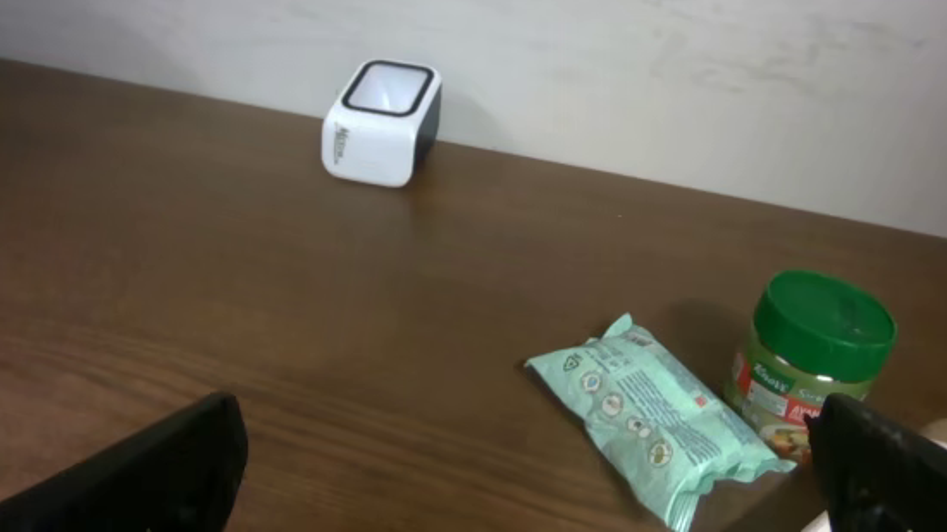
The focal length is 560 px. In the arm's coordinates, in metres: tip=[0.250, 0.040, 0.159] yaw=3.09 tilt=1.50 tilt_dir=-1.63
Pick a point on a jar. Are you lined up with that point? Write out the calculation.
Jar: pixel (820, 343)
Going straight down, the gripper lands: below the image
Gap right in the image ≈ 0.156 m
Gap up in the image ≈ 0.142 m
Image right, in the arm's axes = (cos(yaw), sin(yaw)) = (cos(3.09), sin(3.09)) = (-0.999, 0.052)
Image up, in the arm's axes = (-sin(yaw), cos(yaw)) = (-0.052, -0.999)
Move = gap right * image right + gap up * image up = 0.156 * (-0.999, 0.052) + 0.142 * (-0.052, -0.999) = (-0.163, -0.134) m
Target = tip + move = (0.250, 0.040) + (-0.163, -0.134) = (0.087, -0.094) m
Length of the move = sqrt((-0.163)^2 + (-0.134)^2) = 0.211 m
Lined up (within 0.02 m)? 0.211 >= 0.02, so no
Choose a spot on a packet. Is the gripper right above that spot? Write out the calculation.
Packet: pixel (670, 436)
Going straight down, the gripper lands: below the image
Gap right in the image ≈ 0.085 m
Gap up in the image ≈ 0.116 m
Image right, in the arm's axes = (cos(yaw), sin(yaw)) = (cos(3.09), sin(3.09)) = (-0.999, 0.052)
Image up, in the arm's axes = (-sin(yaw), cos(yaw)) = (-0.052, -0.999)
Move = gap right * image right + gap up * image up = 0.085 * (-0.999, 0.052) + 0.116 * (-0.052, -0.999) = (-0.091, -0.111) m
Target = tip + move = (0.250, 0.040) + (-0.091, -0.111) = (0.159, -0.071) m
Length of the move = sqrt((-0.091)^2 + (-0.111)^2) = 0.144 m
Lined up (within 0.02 m)? 0.144 >= 0.02, so no
